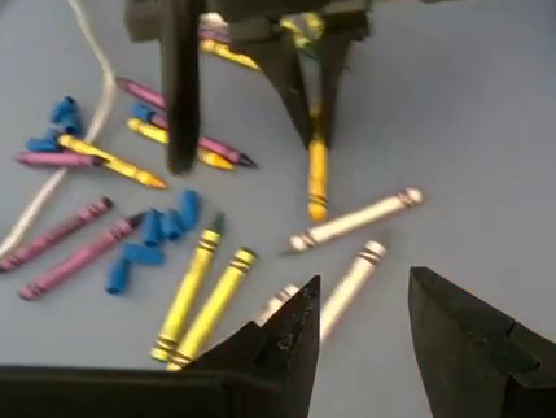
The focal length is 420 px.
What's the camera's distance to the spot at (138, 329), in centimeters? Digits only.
25.3
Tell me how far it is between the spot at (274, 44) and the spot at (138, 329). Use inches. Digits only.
7.0
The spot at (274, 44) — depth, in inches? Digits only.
8.9
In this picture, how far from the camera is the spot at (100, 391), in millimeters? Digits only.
37
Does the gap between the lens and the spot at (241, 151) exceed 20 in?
Nope
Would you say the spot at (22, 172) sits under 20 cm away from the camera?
Nope
